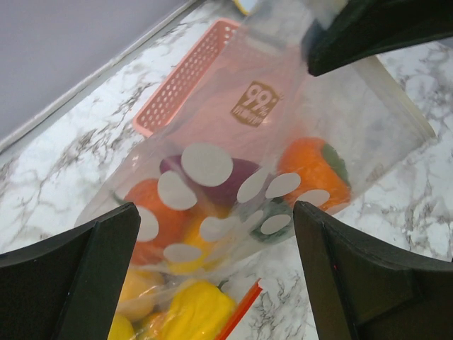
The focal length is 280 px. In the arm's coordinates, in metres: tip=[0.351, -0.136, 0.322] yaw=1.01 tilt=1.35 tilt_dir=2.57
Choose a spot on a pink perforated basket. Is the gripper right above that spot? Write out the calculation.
Pink perforated basket: pixel (163, 106)
Going straight down, the gripper lands at: (219, 278)
Error right in the image ≈ -0.100 m
Error up in the image ≈ 0.278 m
Image right, in the arm's axes = (cos(yaw), sin(yaw)) = (cos(1.01), sin(1.01)) = (0.532, 0.847)
Image up, in the arm's axes = (-sin(yaw), cos(yaw)) = (-0.847, 0.532)
Move = error right × image right + error up × image up = -0.100 × (0.532, 0.847) + 0.278 × (-0.847, 0.532) = (-0.289, 0.063) m
Goal = tip + move = (0.351, -0.136) + (-0.289, 0.063) = (0.062, -0.073) m
Length of the move = √((-0.289)² + 0.063²) = 0.296 m
Lined up (within 0.02 m)? 0.296 ≥ 0.02, so no
